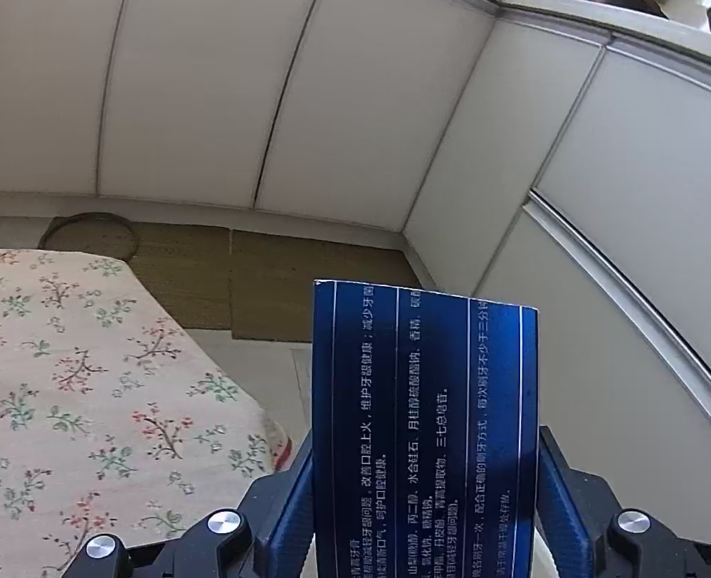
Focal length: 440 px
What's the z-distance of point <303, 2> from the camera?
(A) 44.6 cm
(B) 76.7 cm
B
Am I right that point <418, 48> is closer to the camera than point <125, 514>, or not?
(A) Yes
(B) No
B
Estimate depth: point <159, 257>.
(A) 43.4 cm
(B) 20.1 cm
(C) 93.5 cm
C
